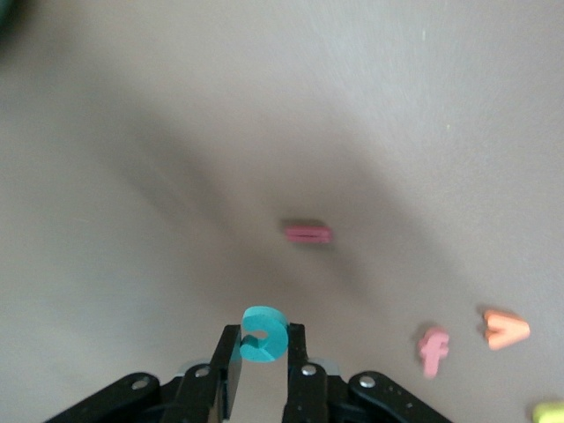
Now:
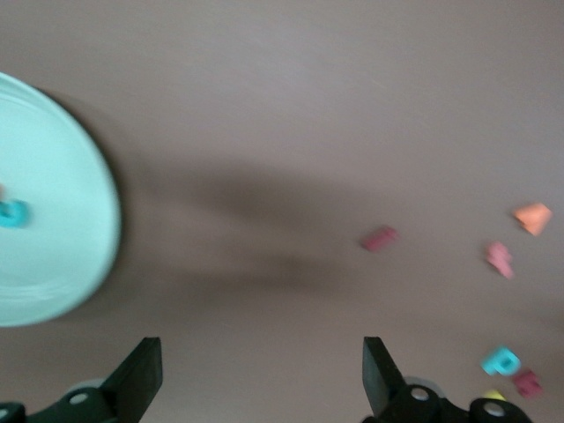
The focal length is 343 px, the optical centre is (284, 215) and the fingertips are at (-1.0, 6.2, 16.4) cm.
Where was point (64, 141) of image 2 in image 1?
out of view
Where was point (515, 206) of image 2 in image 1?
[494, 307]
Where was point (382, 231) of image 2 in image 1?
[317, 228]
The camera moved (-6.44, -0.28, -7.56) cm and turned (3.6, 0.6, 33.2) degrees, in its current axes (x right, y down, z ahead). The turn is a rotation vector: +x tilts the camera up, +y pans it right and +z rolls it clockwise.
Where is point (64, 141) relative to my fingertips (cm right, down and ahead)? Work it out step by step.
Same point in image 1: out of view, so can't triangulate
Depth ≈ 25.8 cm
Right of the camera ≈ -16.8 cm
Down from the camera ≈ -5.6 cm
Offset = (right, down, depth) − fingertips = (-16.8, -5.6, 25.8) − (-1.0, 6.2, 16.4) = (-15.8, -11.8, 9.4) cm
Would the fingertips close on that exact spot? no
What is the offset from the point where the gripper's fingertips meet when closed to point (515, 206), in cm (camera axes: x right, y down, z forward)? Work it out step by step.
Same point in image 1: (494, 307)
Lens distortion: too large to triangulate
Depth ≈ 30.0 cm
Right of the camera ≈ 20.5 cm
Down from the camera ≈ -0.8 cm
Offset = (right, down, depth) − fingertips = (20.5, -0.8, 30.0) − (-1.0, 6.2, 16.4) = (21.5, -7.0, 13.6) cm
Would the fingertips close on that exact spot? no
